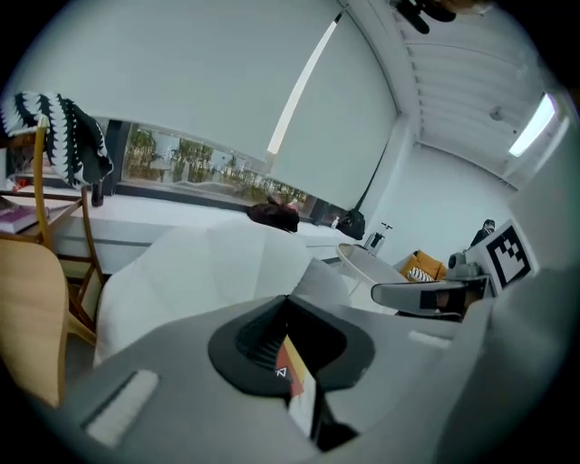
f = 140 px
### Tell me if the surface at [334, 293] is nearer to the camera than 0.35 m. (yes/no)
no

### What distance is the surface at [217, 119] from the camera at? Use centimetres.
52.3

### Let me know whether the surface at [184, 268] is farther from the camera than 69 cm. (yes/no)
no

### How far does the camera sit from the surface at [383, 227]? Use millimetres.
2526

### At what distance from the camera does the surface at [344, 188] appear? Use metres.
1.501

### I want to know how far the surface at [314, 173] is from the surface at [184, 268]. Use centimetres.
106.0

